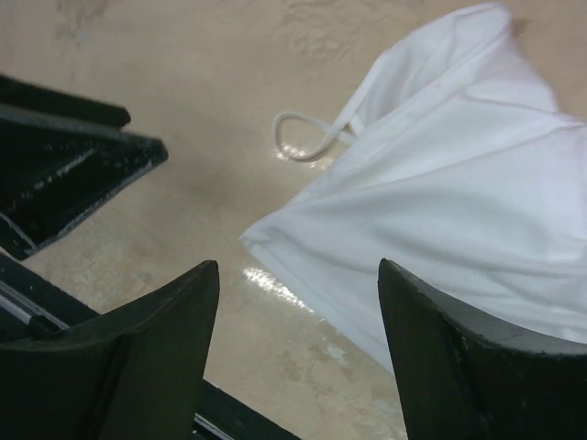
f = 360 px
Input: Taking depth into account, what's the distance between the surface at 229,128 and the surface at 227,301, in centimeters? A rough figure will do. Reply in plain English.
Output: Measured in 3D, the distance from the surface at 229,128 to the surface at 227,301 is 15 cm.
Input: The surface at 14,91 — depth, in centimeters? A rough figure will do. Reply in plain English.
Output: The depth of the surface at 14,91 is 22 cm.
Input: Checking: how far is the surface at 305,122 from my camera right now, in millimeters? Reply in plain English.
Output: Measured from the camera, the surface at 305,122 is 290 mm away.
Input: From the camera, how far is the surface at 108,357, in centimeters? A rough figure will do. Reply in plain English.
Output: Along the camera's viewing axis, the surface at 108,357 is 6 cm out.
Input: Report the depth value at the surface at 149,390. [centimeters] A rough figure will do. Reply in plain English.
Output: From where the picture was taken, the surface at 149,390 is about 8 cm away.
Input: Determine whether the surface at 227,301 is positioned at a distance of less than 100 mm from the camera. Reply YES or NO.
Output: NO
